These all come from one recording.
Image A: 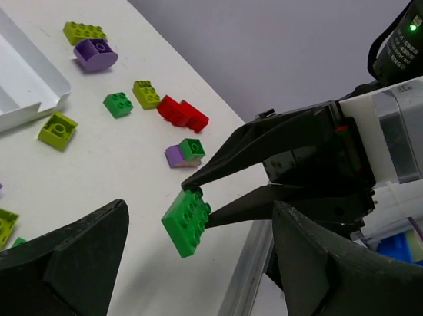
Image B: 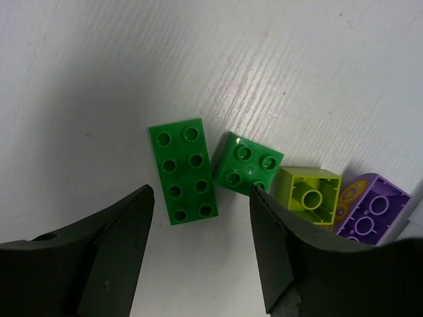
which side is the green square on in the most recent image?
Right
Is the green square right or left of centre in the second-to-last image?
Left
